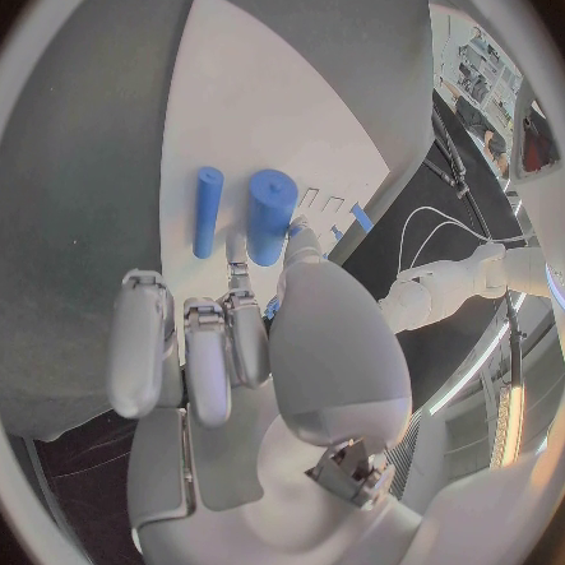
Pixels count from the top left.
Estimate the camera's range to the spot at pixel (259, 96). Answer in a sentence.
The z-distance from the camera to the spot at pixel (259, 96) is 0.069 m.
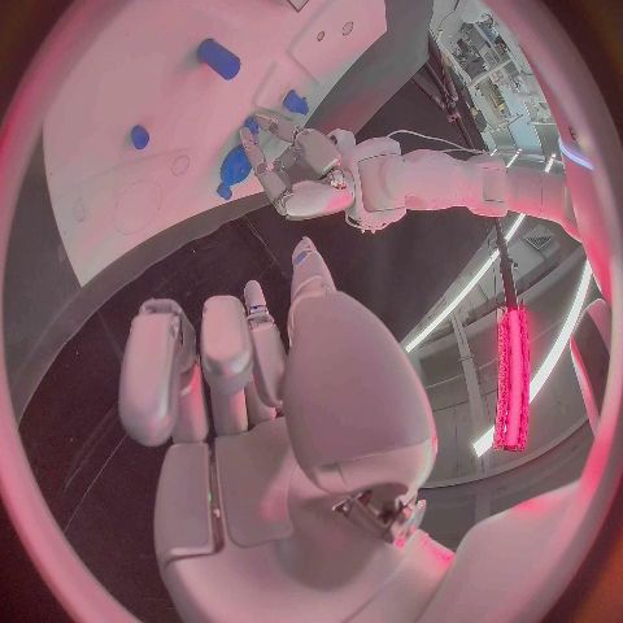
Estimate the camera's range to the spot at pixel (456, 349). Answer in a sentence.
The z-distance from the camera to the spot at pixel (456, 349) is 2.213 m.
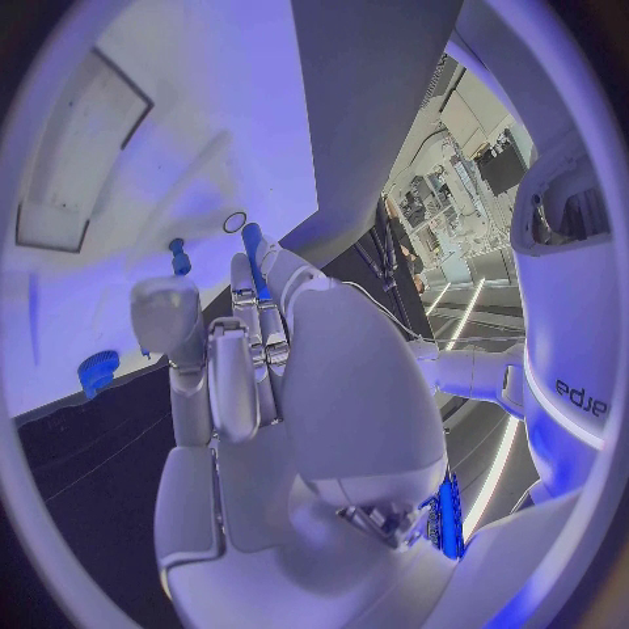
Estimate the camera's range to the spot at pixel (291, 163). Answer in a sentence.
The z-distance from the camera to the spot at pixel (291, 163) is 0.127 m.
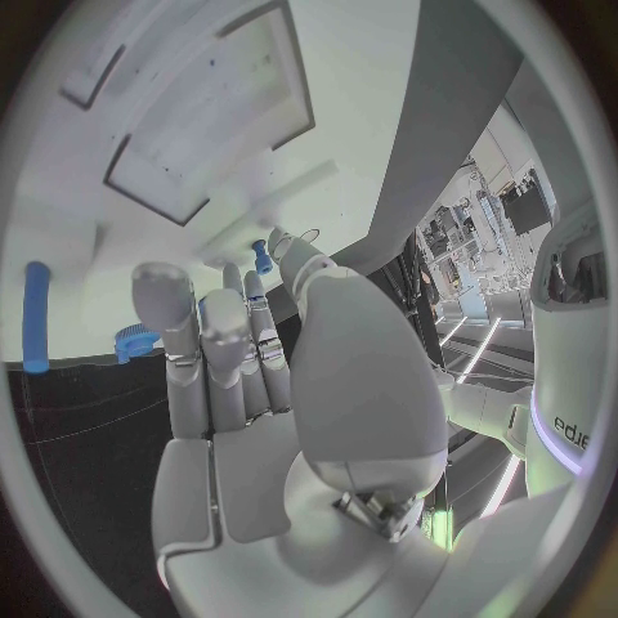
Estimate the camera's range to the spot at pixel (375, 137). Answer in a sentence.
The z-distance from the camera to the spot at pixel (375, 137) is 0.086 m.
